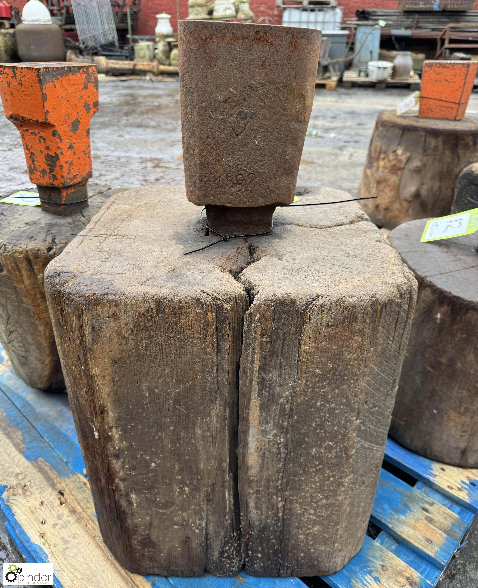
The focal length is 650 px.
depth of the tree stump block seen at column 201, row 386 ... 0.835 metres
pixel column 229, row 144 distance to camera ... 0.866 metres
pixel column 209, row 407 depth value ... 0.849 metres
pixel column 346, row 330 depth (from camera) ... 0.801 metres
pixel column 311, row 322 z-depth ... 0.797 metres
